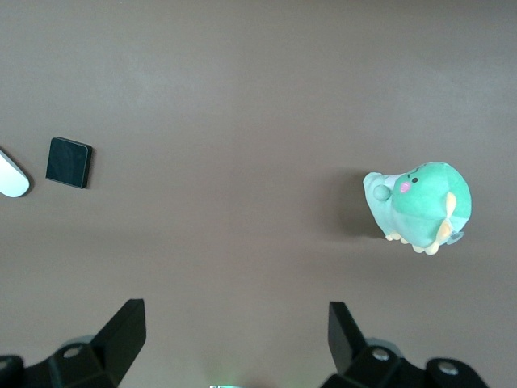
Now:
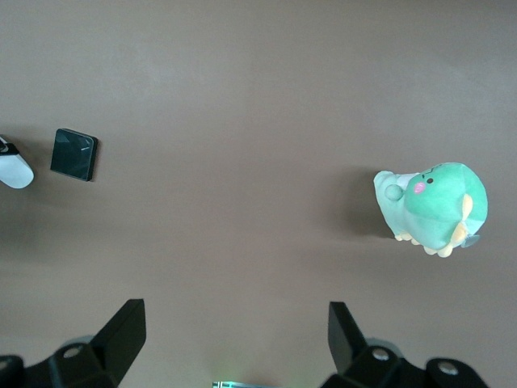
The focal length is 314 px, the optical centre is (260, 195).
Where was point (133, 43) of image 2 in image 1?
[125, 53]
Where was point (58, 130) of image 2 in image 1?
[53, 139]
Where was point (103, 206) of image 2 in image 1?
[99, 213]
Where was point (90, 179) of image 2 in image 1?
[84, 186]
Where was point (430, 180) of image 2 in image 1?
[415, 179]
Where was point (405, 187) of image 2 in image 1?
[392, 188]
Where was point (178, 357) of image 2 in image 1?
[175, 362]
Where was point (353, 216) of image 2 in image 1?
[344, 217]
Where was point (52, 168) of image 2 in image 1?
[47, 177]
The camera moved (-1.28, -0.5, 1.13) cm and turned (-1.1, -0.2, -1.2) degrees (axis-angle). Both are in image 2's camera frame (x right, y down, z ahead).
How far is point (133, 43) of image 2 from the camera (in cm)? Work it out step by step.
In image 1: (125, 53)
Lens distortion: small
Without the rotation = (125, 53) rotated by (1.1, 0.2, 1.2) degrees = (128, 43)
Shift in x = 128 − 133 = -5 px, too small to triangulate
Depth by eye ≈ 54.7 cm
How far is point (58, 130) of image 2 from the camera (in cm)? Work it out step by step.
In image 1: (53, 139)
Lens distortion: small
Without the rotation = (53, 139) rotated by (1.1, 0.2, 1.2) degrees = (55, 129)
Shift in x = 55 − 58 = -3 px, too small to triangulate
Depth by eye ≈ 56.7 cm
